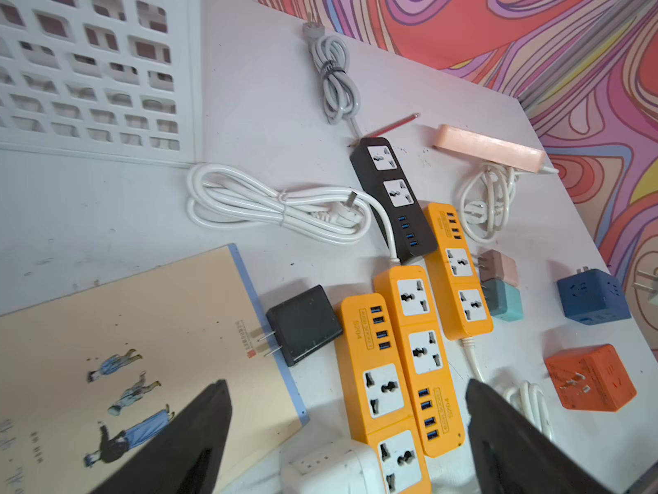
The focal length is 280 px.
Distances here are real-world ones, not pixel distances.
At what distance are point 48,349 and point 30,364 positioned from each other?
1.1 centimetres

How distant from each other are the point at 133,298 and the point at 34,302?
5.6cm

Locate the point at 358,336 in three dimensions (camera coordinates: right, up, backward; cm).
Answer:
(2.8, -7.5, -24.8)

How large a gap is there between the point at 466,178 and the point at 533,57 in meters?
0.42

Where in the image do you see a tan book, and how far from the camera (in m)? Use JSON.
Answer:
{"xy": [120, 342], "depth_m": 0.209}

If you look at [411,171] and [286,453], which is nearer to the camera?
[286,453]

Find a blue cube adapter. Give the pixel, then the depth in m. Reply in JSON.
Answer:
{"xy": [592, 299], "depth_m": 0.383}

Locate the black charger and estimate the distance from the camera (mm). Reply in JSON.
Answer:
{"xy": [304, 325], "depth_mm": 239}

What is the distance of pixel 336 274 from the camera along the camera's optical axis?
0.30 meters

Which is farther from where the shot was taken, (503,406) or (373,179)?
(373,179)

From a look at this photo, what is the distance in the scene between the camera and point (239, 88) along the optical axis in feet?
1.14

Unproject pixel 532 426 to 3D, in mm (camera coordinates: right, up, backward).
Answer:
(53, -44, -70)

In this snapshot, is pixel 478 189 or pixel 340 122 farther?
pixel 478 189

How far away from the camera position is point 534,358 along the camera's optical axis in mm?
354

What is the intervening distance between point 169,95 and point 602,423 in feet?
1.99

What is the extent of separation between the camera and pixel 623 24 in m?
0.54

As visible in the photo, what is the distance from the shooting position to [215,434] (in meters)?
0.09

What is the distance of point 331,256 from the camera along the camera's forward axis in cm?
30.1

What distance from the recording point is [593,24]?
558 millimetres

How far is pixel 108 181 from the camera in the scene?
249 millimetres
